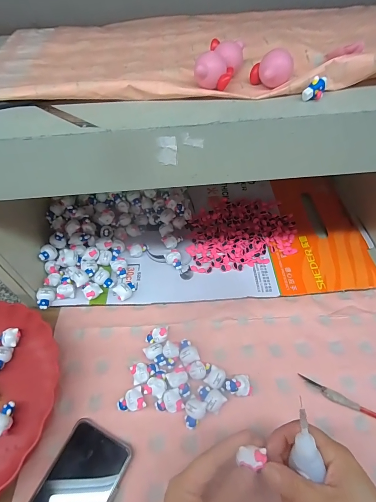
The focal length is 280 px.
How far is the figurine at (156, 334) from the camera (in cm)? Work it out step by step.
Endpoints: (146, 336), (167, 336)
Real span ≈ 3.0 cm
Span in pixels = 167 - 146 = 21 px
Depth = focal length * real span / span in pixels = 280 * 3.0 / 21 = 40.0 cm
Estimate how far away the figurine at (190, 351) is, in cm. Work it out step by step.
Endpoints: (182, 340), (192, 363)
Real span ≈ 3.4 cm
Span in pixels = sqrt((192 - 182)^2 + (363 - 340)^2) = 25 px
Depth = focal length * real span / span in pixels = 280 * 3.4 / 25 = 38.1 cm
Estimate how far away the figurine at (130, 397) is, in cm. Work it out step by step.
Endpoints: (116, 404), (143, 396)
Real span ≈ 3.6 cm
Span in pixels = sqrt((143 - 116)^2 + (404 - 396)^2) = 28 px
Depth = focal length * real span / span in pixels = 280 * 3.6 / 28 = 36.0 cm
